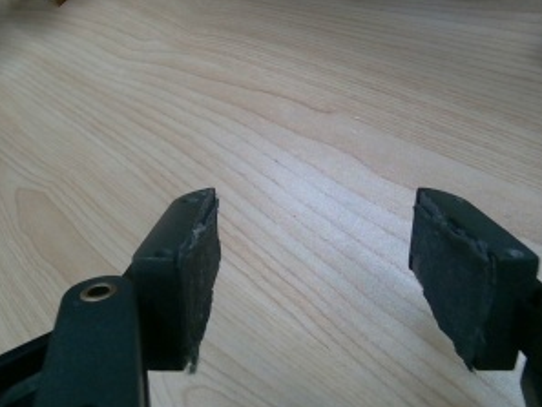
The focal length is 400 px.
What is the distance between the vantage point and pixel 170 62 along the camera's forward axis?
251 millimetres

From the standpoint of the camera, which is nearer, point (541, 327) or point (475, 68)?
point (541, 327)

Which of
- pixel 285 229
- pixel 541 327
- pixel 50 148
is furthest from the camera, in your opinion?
pixel 50 148

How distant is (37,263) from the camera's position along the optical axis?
209mm

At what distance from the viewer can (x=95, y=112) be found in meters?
0.255

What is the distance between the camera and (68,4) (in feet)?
1.146

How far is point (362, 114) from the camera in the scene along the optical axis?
0.586 ft

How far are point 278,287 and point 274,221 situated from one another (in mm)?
29

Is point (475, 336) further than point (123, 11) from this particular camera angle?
No

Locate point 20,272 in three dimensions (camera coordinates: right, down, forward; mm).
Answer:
(-130, 36, 210)

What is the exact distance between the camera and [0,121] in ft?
0.962

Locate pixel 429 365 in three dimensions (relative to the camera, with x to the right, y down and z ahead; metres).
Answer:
(0.050, 0.051, 0.123)

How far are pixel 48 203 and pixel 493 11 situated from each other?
25.2 centimetres

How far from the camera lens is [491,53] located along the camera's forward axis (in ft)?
0.552

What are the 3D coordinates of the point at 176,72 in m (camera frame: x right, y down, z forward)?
(-0.058, -0.081, 0.244)

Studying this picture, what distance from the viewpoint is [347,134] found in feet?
0.578

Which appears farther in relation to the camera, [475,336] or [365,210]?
[365,210]

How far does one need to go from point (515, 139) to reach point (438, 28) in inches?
2.85

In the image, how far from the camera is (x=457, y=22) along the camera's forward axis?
0.183 meters

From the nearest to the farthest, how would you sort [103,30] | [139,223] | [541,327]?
[541,327] < [139,223] < [103,30]

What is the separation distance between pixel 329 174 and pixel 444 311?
0.095 m

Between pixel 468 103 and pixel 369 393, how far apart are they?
11.9 centimetres
